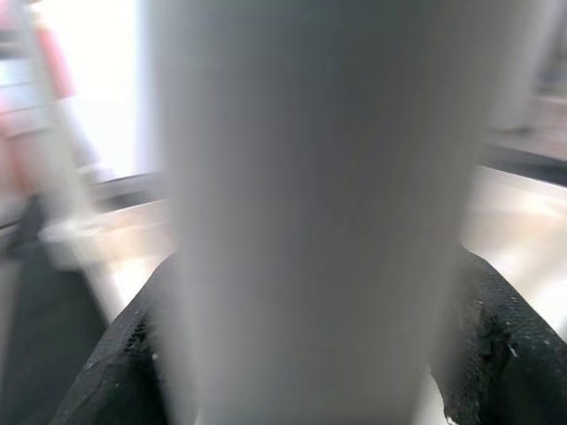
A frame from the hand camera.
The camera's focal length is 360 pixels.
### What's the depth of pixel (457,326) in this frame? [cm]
Roughly 6.3 centimeters.

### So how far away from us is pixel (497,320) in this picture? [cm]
Roughly 6.1 centimeters.

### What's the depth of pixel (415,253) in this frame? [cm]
Roughly 5.3 centimeters.

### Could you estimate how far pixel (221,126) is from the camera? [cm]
Roughly 4.9 centimeters.

